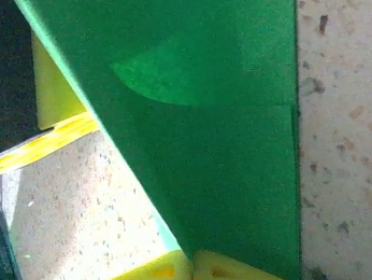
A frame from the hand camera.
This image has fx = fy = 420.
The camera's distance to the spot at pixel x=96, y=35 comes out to 10.2 cm.
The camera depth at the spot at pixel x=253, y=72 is 9.0 cm.
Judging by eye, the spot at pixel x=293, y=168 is 8.5 cm from the camera.
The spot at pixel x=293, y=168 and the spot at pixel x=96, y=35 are 5.6 cm apart.
